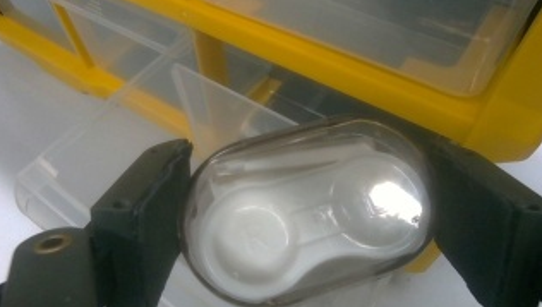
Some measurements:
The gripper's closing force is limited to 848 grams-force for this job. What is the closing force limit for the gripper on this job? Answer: The closing force limit is 848 grams-force.
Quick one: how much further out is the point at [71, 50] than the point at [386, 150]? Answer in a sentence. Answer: The depth gap between the point at [386, 150] and the farther point at [71, 50] is 196 millimetres.
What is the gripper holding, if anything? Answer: It is holding a clear, rounded plastic case with a white piece inside.
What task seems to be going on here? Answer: The gripper seems to be putting an item into an open drawer or taking it out.
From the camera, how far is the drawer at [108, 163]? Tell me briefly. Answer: The camera depth at the drawer at [108, 163] is 252 millimetres.
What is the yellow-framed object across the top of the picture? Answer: It is a storage unit with clear plastic drawers.
